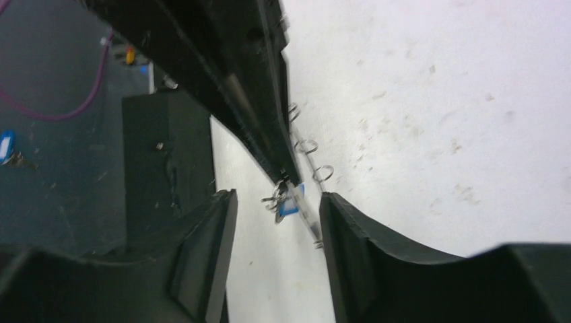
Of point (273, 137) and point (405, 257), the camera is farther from point (273, 137).
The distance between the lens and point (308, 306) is 39 cm.
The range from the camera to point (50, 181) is 43 cm.
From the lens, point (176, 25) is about 10 cm away.
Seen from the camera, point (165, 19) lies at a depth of 10 cm.
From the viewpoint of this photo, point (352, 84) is 44 cm away.
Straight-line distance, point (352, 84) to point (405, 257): 41 cm.
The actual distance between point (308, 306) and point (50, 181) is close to 42 cm.
